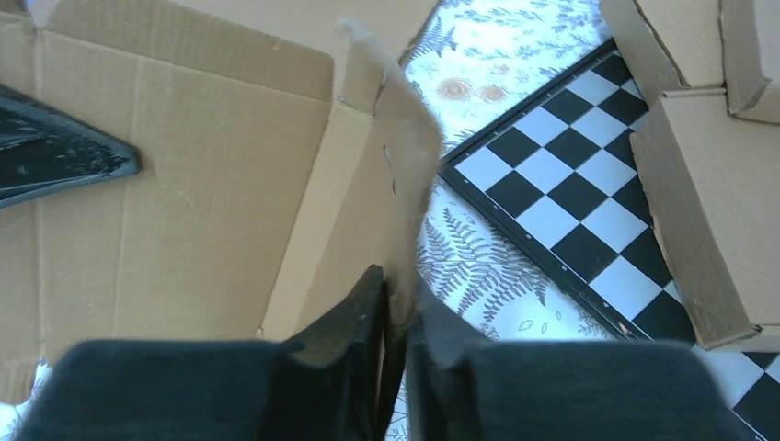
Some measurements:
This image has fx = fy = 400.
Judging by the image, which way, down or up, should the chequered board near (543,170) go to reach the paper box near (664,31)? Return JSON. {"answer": "up"}
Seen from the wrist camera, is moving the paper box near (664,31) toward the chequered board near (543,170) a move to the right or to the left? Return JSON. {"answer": "left"}
